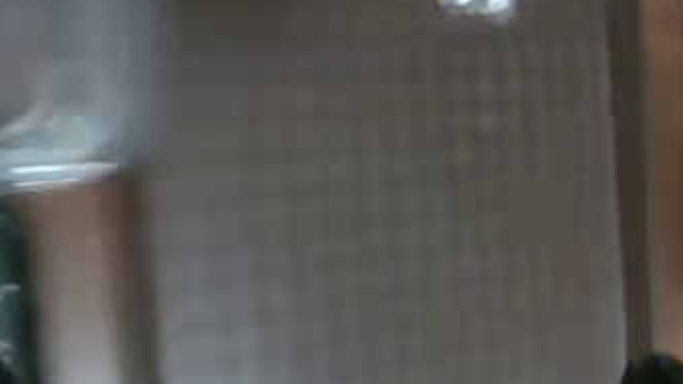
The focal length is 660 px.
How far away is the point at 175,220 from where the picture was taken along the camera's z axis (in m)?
0.279

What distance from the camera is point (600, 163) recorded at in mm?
391

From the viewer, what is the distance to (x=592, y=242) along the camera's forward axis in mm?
390

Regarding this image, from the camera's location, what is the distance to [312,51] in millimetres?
305

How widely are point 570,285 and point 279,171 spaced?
19.0cm

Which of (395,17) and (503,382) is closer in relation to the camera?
(395,17)

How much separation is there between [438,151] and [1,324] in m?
0.213

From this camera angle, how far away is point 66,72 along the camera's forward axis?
25.5cm

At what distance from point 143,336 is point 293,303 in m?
0.068

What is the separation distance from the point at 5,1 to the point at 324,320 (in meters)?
0.192

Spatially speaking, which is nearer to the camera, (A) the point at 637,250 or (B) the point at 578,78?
(B) the point at 578,78

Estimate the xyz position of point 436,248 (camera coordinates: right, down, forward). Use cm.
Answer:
(4.8, 2.8, 34.1)

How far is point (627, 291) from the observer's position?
404 millimetres

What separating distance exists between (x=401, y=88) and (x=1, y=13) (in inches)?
7.14

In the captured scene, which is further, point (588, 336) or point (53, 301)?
point (588, 336)

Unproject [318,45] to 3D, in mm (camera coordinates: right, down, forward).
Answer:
(-11, -69, 306)

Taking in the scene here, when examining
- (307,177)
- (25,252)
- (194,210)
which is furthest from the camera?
(307,177)

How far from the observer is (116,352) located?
27.1 cm

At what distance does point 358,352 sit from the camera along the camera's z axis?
32.3 centimetres

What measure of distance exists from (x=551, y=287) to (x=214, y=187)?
203mm

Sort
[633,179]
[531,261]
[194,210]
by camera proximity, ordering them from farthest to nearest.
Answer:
[633,179] → [531,261] → [194,210]

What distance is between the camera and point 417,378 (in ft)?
1.113

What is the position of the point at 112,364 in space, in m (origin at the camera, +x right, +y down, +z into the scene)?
(-0.094, 0.070, 0.270)
